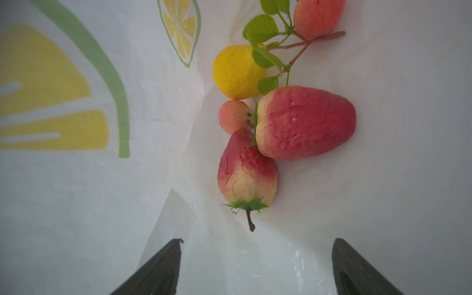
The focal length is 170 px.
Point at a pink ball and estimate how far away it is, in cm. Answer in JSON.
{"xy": [233, 116], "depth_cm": 18.1}
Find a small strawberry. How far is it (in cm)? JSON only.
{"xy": [246, 171], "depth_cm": 13.5}
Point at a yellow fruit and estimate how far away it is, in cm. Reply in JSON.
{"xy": [237, 72], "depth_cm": 16.7}
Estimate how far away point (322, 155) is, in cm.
13.1
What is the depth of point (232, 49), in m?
0.170
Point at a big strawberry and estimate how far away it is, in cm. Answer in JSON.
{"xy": [303, 122], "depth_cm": 11.0}
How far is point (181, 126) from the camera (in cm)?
33.0
